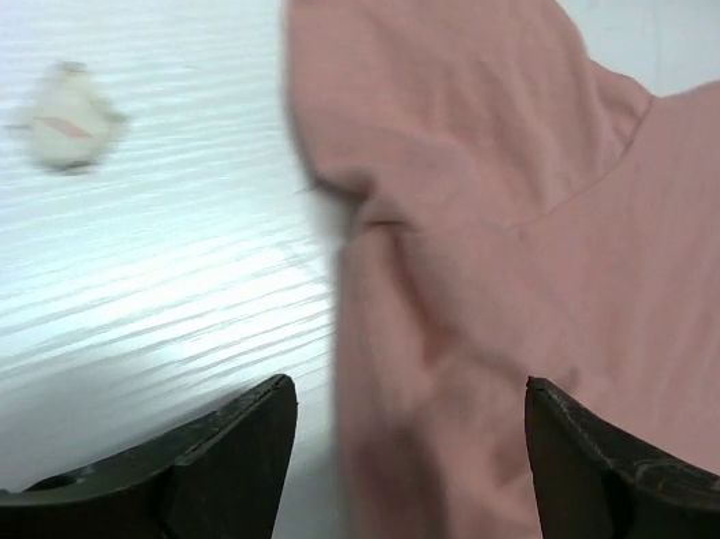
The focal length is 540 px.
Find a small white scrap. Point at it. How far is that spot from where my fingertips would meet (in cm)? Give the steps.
Where the fingertips would meet: pixel (407, 389), depth: about 14.9 cm
Small white scrap: pixel (66, 98), depth: about 14.8 cm
Ahead = object depth - fingertip depth = 14.8 - 14.9 = -0.1 cm
Right of the fingertips: about -9.5 cm
Down from the fingertips: about -8.1 cm
Total distance = sqrt(ahead^2 + right^2 + down^2) = sqrt((-0.1)^2 + (-9.5)^2 + (-8.1)^2) = 12.5 cm
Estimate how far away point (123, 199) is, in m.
0.153
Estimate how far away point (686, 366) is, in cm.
27.4
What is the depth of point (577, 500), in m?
0.095
